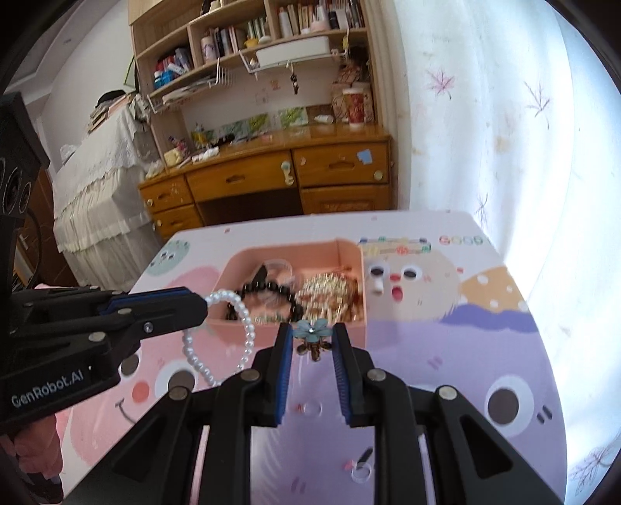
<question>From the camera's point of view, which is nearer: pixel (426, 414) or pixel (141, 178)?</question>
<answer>pixel (426, 414)</answer>
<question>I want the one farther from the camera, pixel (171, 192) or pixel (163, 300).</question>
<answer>pixel (171, 192)</answer>
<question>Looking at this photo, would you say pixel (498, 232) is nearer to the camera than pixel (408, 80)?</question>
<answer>yes</answer>
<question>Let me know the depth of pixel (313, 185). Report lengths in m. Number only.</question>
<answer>0.848</answer>
